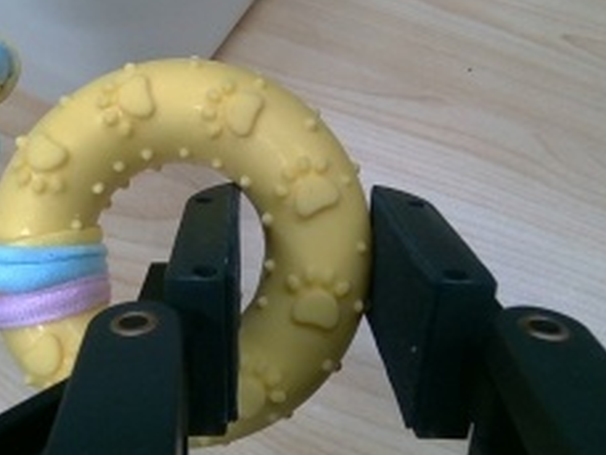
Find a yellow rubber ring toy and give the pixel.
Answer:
(215, 162)

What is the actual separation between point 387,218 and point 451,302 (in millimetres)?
21

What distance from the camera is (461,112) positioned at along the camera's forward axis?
281mm

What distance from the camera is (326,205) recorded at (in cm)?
9.2

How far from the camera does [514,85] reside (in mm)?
286

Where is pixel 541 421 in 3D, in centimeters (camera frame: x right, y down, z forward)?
(2.4, 1.9, 6.0)

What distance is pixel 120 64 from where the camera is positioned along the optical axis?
228 mm

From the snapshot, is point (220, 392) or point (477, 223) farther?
point (477, 223)

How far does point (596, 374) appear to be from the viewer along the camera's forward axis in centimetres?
6.5

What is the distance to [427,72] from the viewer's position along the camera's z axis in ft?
0.951

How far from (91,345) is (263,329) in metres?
0.034

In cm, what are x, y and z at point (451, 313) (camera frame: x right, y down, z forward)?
(1.9, 1.1, 7.5)

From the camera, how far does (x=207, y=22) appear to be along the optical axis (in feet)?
0.845

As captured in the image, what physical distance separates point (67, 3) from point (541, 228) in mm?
213

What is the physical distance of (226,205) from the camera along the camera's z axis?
0.096m

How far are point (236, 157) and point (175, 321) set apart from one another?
3.2cm

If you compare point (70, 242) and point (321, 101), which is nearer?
point (70, 242)

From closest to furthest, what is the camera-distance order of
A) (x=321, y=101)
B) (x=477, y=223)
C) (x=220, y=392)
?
1. (x=220, y=392)
2. (x=477, y=223)
3. (x=321, y=101)
